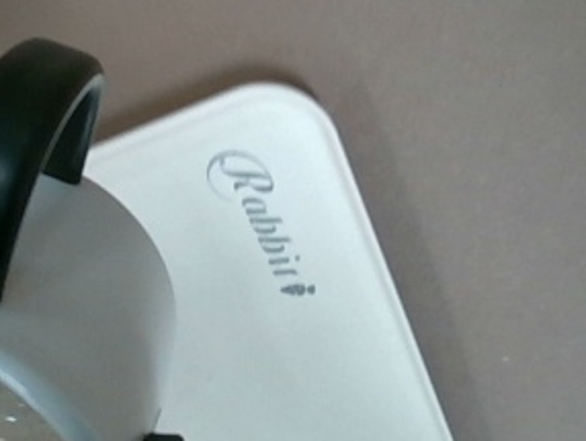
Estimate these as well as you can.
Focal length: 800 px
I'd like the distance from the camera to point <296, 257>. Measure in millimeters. 394
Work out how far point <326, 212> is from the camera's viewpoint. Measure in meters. 0.383
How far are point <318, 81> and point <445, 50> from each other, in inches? 2.2
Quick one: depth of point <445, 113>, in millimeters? 370
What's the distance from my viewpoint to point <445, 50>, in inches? 14.0
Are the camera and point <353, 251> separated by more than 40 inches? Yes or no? No.
